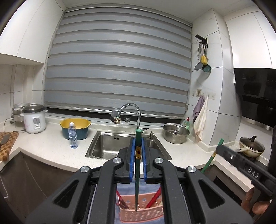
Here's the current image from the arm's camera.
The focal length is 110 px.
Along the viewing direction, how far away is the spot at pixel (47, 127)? 75.7 cm.
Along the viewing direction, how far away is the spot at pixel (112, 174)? 6.1 cm.
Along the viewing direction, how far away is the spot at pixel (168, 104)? 112.9 cm.
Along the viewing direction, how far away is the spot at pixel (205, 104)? 83.6 cm.
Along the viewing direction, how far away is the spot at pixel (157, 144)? 88.5 cm.
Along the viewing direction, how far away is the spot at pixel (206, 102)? 82.8 cm.
